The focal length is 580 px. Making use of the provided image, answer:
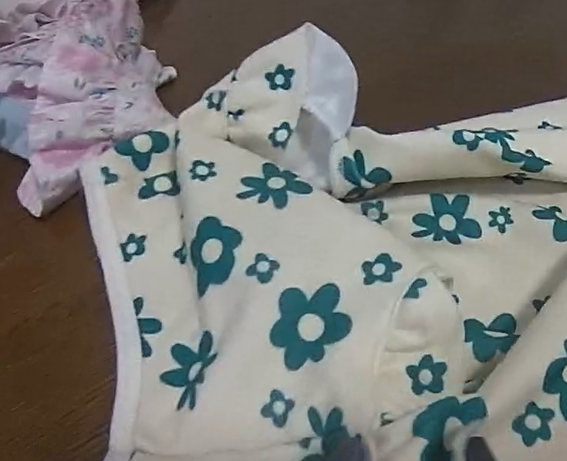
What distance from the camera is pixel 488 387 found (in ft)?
0.548

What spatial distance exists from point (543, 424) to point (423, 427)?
4.1cm

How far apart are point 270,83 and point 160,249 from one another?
0.285 ft

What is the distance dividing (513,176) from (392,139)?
6.4cm

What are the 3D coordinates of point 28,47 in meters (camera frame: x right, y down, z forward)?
(-0.180, -0.128, 0.353)

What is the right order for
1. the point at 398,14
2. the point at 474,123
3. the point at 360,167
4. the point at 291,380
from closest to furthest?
the point at 291,380 → the point at 360,167 → the point at 474,123 → the point at 398,14

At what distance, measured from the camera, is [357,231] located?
20.6cm

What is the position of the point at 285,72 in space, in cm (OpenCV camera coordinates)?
(-0.1, -7.1, 25.3)

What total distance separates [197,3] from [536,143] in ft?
1.230

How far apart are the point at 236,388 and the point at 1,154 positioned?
27.9 cm

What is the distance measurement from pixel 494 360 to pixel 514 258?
5.7cm

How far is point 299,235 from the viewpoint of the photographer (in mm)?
212

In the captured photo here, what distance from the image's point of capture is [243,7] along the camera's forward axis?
0.499 metres

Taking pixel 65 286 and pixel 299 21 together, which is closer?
pixel 65 286

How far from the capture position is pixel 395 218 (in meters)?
0.244

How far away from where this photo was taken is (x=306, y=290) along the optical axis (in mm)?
196

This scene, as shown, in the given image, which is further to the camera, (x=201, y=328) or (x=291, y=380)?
(x=201, y=328)

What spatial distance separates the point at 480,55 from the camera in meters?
0.384

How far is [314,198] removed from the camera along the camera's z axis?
8.74 inches

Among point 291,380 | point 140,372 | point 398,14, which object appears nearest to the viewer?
point 291,380

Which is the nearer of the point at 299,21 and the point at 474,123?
the point at 474,123

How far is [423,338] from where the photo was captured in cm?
18.1

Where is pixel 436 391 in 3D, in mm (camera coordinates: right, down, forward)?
(49, 52, 175)
